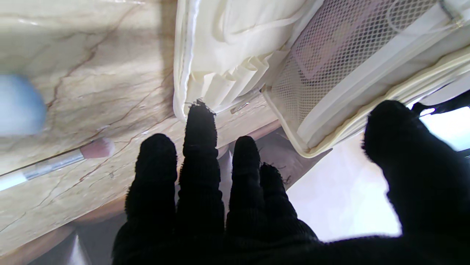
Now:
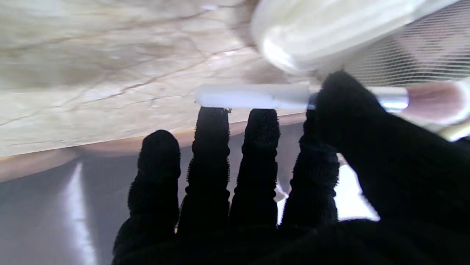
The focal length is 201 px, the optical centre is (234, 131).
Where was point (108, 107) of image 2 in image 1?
[77, 191]
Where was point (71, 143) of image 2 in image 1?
[64, 221]
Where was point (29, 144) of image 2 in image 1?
[29, 234]
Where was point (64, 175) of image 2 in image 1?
[66, 249]
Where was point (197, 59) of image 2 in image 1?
[122, 145]
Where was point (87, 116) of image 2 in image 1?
[64, 202]
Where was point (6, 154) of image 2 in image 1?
[14, 247]
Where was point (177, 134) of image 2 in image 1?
hidden
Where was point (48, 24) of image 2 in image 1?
[7, 176]
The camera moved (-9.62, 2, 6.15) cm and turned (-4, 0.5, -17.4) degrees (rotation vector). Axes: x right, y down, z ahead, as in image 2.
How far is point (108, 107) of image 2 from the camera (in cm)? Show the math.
Match in image 1: (77, 191)
Lens distortion: small
Without the rotation = (77, 191) rotated by (4, -0.5, 17.4) degrees = (67, 127)
Parallax in x = 67 − 108 = -41 px
Pixels from centre = 67 − 234 = -167 px
Depth = (focal length × move right − pixels from centre × move ahead) ÷ parallax = (201 × (-9.62) − (-167) × 6.15) ÷ (-41) = (-1933.62 − (-1027.05)) ÷ (-41) = -906.57 ÷ (-41) = 22.1 cm
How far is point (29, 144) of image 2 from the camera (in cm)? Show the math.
Match in image 1: (29, 234)
Lens distortion: too large to triangulate
Depth by eye ≈ 26.1 cm
